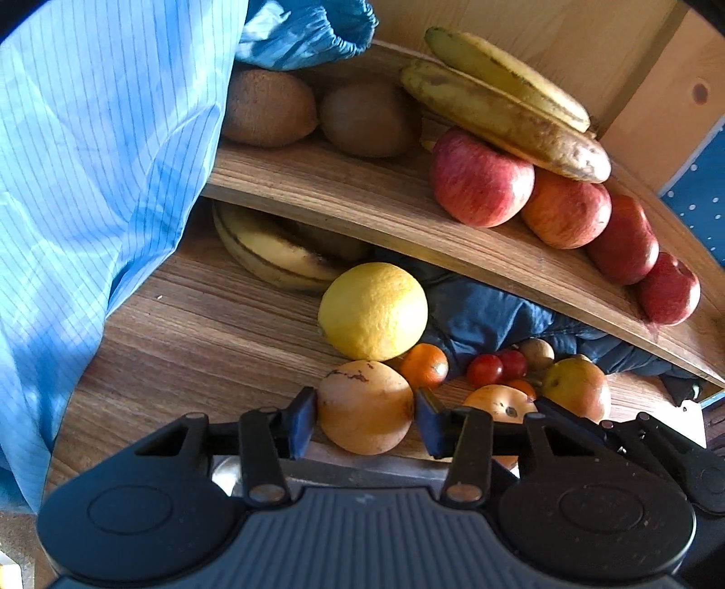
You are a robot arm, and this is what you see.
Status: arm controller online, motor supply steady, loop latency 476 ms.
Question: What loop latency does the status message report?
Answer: 476 ms

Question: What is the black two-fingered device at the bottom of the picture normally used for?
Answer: Gripping and picking up objects

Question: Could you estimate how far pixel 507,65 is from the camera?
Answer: 13.3 centimetres

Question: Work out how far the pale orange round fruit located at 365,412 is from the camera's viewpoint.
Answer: 13.0 centimetres

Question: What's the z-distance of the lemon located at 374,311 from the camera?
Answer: 17.5 centimetres

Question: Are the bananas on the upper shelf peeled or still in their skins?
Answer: Still in their skins

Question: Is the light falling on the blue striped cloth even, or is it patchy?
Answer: Patchy, with bright areas and shadows

